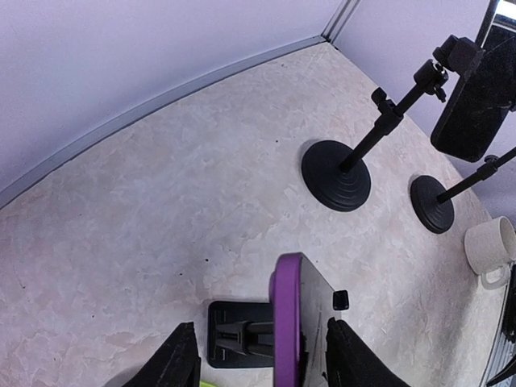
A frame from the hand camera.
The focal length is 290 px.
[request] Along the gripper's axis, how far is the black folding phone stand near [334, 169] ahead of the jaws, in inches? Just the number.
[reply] 11.8
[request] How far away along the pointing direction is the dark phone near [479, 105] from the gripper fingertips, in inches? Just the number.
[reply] 4.4
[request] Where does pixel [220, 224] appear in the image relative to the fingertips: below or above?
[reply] above
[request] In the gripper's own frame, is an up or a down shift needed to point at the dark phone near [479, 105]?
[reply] up
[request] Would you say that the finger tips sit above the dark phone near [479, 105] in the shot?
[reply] no
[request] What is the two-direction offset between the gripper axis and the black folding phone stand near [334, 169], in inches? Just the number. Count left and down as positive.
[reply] (-4.1, 2.1)
